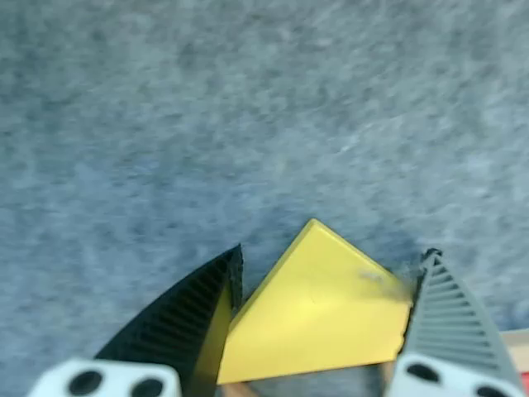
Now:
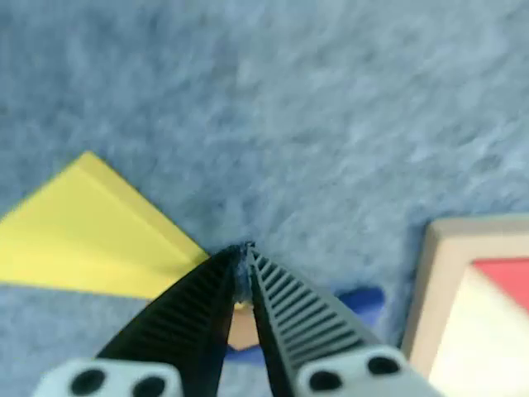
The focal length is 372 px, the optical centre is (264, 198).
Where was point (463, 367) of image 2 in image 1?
out of view
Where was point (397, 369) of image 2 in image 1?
on the gripper
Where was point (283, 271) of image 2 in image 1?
on the gripper
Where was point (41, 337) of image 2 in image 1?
out of view
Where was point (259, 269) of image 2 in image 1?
on the gripper
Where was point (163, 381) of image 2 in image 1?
on the gripper
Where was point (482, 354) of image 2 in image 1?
out of view
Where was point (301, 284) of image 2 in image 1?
on the gripper
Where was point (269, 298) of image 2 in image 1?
on the gripper
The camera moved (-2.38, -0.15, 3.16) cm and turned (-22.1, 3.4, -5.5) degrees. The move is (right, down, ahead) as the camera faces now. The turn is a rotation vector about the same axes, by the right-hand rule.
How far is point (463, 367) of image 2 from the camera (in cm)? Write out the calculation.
Same point in image 1: out of view, so can't triangulate
Depth by eye: about 14.4 cm
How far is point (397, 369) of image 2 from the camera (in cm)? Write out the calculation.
Same point in image 1: it moves with the camera, so can't triangulate
Depth by eye: about 7.5 cm
